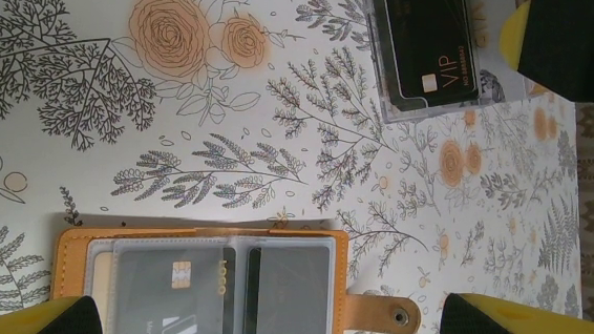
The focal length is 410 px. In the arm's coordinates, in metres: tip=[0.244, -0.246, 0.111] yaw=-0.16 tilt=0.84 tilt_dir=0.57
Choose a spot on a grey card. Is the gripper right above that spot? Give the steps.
Grey card: at (169, 332)
Where the gripper would land: (128, 265)
Gap right in the image ≈ 0.018 m
Gap up in the image ≈ -0.030 m
Image right, in the arm's axes = (cos(yaw), sin(yaw)) = (cos(-0.16), sin(-0.16)) = (0.987, -0.159)
Image up, in the arm's axes = (-sin(yaw), cos(yaw)) = (0.159, 0.987)
Move = gap right × image right + gap up × image up = 0.018 × (0.987, -0.159) + (-0.030) × (0.159, 0.987) = (0.013, -0.032) m
Target = tip + move = (0.244, -0.246) + (0.013, -0.032) = (0.257, -0.278) m
Distance to move = √(0.013² + (-0.032)²) = 0.035 m
Lined up (within 0.02 m)? 0.035 ≥ 0.02, so no
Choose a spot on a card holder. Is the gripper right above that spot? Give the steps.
Card holder: at (206, 321)
Where the gripper would land: (128, 265)
Gap right in the image ≈ 0.035 m
Gap up in the image ≈ -0.029 m
Image right, in the arm's axes = (cos(yaw), sin(yaw)) = (cos(-0.16), sin(-0.16)) = (0.987, -0.159)
Image up, in the arm's axes = (-sin(yaw), cos(yaw)) = (0.159, 0.987)
Move = gap right × image right + gap up × image up = 0.035 × (0.987, -0.159) + (-0.029) × (0.159, 0.987) = (0.030, -0.034) m
Target = tip + move = (0.244, -0.246) + (0.030, -0.034) = (0.274, -0.280) m
Distance to move = √(0.030² + (-0.034)²) = 0.045 m
Lined up (within 0.02 m)? 0.045 ≥ 0.02, so no
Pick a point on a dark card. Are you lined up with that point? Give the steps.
Dark card: at (284, 332)
Where the gripper would land: (128, 265)
Gap right in the image ≈ 0.080 m
Gap up in the image ≈ -0.043 m
Image right, in the arm's axes = (cos(yaw), sin(yaw)) = (cos(-0.16), sin(-0.16)) = (0.987, -0.159)
Image up, in the arm's axes = (-sin(yaw), cos(yaw)) = (0.159, 0.987)
Move = gap right × image right + gap up × image up = 0.080 × (0.987, -0.159) + (-0.043) × (0.159, 0.987) = (0.072, -0.055) m
Target = tip + move = (0.244, -0.246) + (0.072, -0.055) = (0.316, -0.301) m
Distance to move = √(0.072² + (-0.055)²) = 0.091 m
Lined up (within 0.02 m)? 0.091 ≥ 0.02, so no
